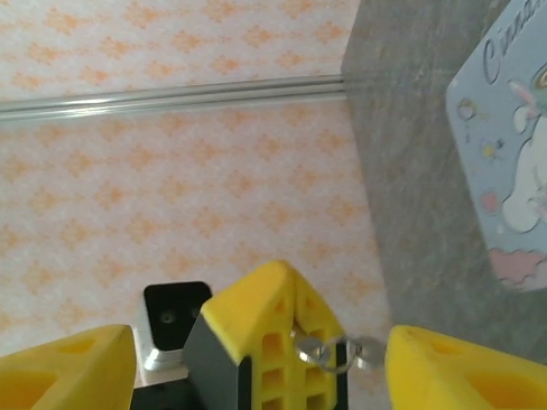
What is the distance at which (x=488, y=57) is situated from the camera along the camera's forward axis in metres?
0.228

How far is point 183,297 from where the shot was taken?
25.5cm

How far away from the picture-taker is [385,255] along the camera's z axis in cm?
68.6

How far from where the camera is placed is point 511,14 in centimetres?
20.5

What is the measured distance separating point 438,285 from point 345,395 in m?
0.359

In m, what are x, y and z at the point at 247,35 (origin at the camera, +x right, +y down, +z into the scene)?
(-0.046, -0.293, 0.738)

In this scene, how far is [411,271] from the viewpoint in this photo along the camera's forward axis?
580mm

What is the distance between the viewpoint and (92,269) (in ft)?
2.519

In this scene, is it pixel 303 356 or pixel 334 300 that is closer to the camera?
pixel 303 356

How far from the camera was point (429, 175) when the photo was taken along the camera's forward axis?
49.1 cm

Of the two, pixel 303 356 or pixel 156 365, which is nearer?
pixel 303 356

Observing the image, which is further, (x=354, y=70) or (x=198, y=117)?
(x=198, y=117)

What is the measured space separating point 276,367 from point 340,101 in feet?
2.584

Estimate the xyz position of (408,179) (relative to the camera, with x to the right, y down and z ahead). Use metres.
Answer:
(0.170, -0.032, 0.556)

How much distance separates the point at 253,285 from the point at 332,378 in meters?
0.047

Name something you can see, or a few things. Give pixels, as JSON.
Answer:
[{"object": "pale key", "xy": [369, 353]}]

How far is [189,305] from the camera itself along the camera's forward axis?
253 mm

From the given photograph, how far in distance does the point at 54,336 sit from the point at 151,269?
0.191 metres
